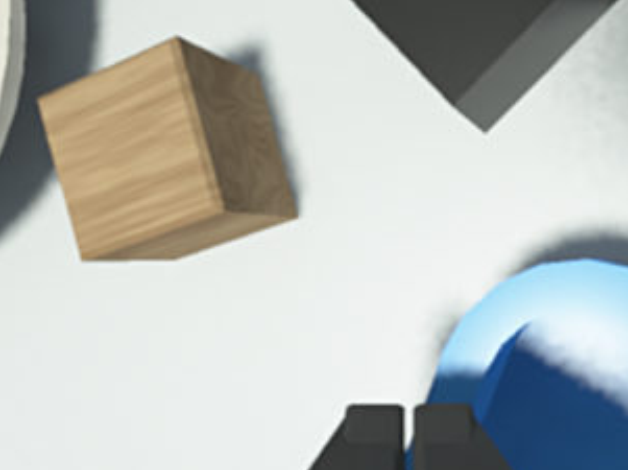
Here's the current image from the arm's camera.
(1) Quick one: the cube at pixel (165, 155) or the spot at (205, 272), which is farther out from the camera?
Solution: The spot at (205, 272)
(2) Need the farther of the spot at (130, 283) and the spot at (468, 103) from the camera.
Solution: The spot at (130, 283)
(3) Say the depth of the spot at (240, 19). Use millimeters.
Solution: 155 mm
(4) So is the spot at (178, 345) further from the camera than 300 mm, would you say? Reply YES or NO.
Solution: NO
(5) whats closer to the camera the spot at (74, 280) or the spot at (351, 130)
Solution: The spot at (351, 130)
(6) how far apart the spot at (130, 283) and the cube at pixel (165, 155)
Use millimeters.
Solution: 49 mm
